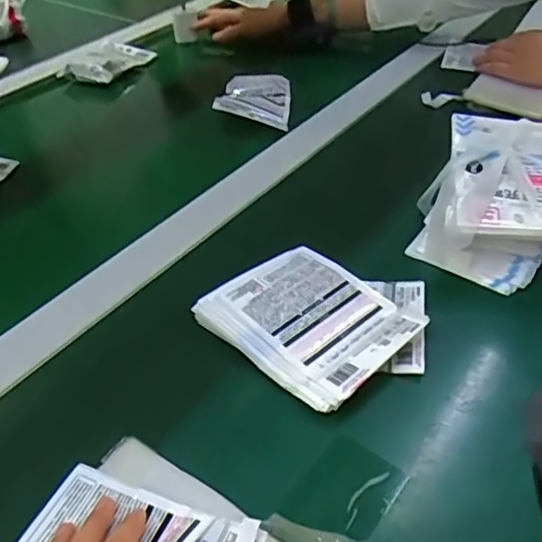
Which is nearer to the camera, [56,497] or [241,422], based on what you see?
[56,497]

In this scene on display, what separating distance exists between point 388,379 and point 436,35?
2.126 feet

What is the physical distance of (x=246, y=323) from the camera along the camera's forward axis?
0.45 metres

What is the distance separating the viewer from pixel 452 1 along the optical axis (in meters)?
0.83

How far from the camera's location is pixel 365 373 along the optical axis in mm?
410

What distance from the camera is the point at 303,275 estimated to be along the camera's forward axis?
0.49 meters

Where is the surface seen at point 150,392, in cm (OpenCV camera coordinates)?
(-14.8, 14.9, 71.0)

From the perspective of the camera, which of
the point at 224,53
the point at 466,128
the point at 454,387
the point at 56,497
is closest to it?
the point at 56,497

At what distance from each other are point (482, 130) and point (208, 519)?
1.379 ft

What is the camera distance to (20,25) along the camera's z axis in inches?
37.95

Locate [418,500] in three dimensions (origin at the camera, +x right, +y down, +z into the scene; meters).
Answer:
(0.095, 0.148, 0.372)

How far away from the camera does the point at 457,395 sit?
0.42m

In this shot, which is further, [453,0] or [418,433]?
[453,0]

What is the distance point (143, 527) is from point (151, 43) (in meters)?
0.84

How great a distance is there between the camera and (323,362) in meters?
0.42

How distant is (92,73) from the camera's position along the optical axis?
81.9 centimetres

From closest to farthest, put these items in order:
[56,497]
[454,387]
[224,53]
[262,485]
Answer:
[56,497] < [454,387] < [262,485] < [224,53]

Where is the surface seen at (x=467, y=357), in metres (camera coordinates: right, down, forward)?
(0.149, 0.066, 0.437)

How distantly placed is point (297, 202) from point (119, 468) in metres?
0.53

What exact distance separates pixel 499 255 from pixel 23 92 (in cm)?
75.1

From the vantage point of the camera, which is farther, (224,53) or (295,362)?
(224,53)

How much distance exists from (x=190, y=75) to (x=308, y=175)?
33.4 centimetres

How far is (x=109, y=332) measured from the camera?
70.4cm
